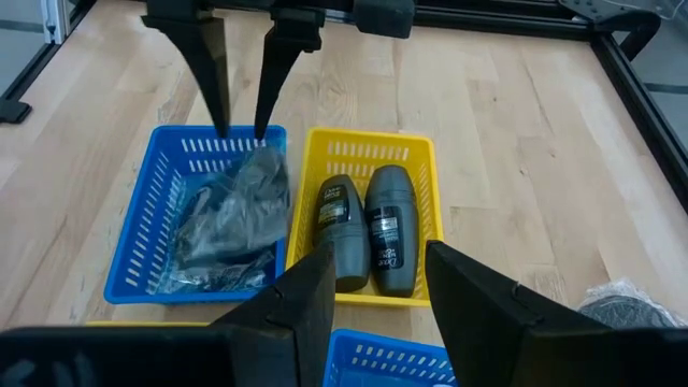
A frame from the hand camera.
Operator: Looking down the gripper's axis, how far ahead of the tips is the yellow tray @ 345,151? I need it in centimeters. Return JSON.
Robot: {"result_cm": 22.1}
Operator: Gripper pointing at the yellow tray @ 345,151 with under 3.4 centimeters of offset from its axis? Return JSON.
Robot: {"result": true}
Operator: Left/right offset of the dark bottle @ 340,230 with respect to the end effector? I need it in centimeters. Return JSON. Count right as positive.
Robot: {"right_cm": -1.6}
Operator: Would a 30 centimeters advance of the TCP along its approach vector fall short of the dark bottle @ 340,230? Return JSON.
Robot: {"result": false}
